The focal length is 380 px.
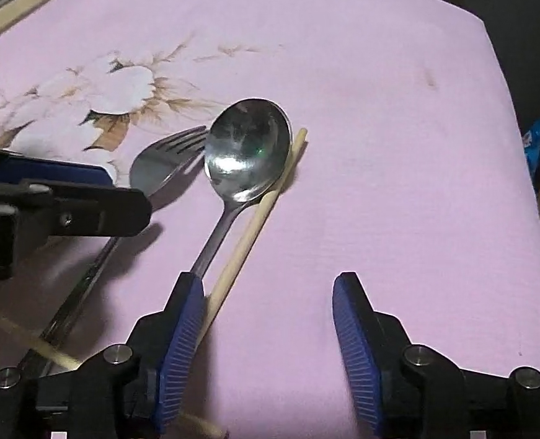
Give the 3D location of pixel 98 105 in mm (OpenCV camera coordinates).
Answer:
(-103, -67, 206)

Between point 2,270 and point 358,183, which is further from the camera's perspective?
point 358,183

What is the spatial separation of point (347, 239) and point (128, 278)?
3.48 inches

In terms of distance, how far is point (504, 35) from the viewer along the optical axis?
0.851 metres

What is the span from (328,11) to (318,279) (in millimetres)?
239

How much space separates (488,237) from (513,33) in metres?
1.057

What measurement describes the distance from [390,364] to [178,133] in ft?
0.519

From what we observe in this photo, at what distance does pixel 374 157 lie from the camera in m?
0.178

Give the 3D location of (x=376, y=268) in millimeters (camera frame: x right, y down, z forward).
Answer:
(41, 19, 141)

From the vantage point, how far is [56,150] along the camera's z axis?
0.602ft

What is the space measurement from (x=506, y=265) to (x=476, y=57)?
0.632ft

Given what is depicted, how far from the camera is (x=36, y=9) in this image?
0.333m

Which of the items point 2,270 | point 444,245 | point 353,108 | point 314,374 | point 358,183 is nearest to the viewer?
point 2,270

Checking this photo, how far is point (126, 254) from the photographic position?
0.490 feet

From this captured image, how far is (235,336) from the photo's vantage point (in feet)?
0.419

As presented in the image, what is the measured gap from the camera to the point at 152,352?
0.081 m

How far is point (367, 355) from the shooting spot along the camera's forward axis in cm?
8.2

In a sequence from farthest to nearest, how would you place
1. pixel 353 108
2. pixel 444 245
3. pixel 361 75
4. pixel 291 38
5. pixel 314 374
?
pixel 291 38 → pixel 361 75 → pixel 353 108 → pixel 444 245 → pixel 314 374

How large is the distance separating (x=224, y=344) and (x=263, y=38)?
0.697 ft

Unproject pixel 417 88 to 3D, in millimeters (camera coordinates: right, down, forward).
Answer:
(92, -79, 213)

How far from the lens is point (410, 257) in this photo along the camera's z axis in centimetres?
14.4

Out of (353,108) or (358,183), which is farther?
(353,108)

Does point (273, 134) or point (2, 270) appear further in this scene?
point (273, 134)
